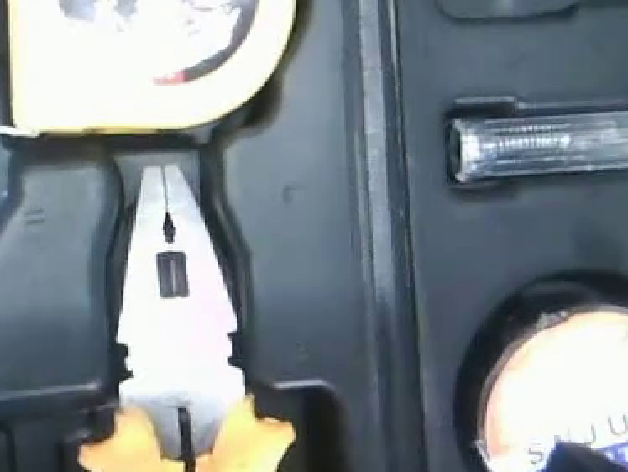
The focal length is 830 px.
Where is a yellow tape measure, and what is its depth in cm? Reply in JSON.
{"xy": [153, 15], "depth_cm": 16.6}
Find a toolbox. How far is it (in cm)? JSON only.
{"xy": [382, 272], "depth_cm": 17.9}
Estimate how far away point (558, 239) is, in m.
0.191
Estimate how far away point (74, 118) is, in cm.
16.6
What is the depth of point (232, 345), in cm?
18.2
